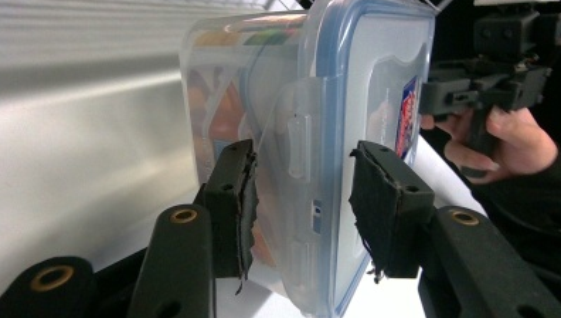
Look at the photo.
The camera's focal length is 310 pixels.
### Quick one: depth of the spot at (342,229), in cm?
Approximately 11.5 cm.

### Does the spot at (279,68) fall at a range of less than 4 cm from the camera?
no

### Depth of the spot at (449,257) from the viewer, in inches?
2.4 in.

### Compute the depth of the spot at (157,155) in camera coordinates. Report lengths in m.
Roughly 0.168 m.

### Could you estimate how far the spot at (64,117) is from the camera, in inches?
Estimated at 5.9 in.

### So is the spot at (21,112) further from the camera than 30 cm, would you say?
no

